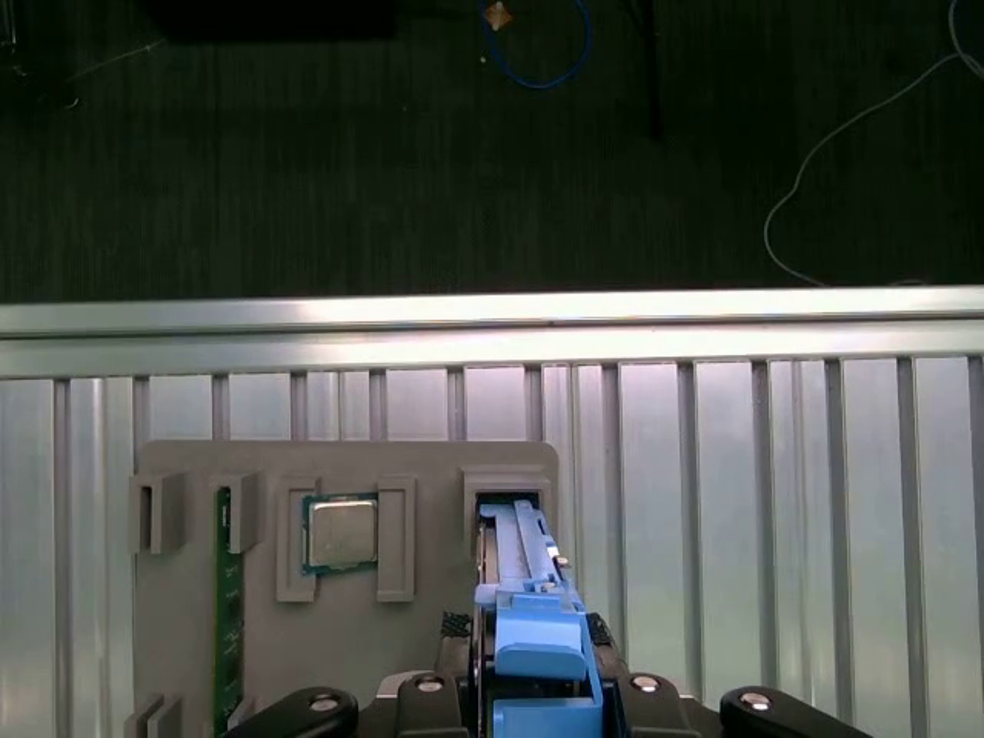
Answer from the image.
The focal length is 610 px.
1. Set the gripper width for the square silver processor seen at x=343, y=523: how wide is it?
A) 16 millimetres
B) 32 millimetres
B)
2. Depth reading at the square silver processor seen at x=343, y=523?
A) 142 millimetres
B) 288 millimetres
B)
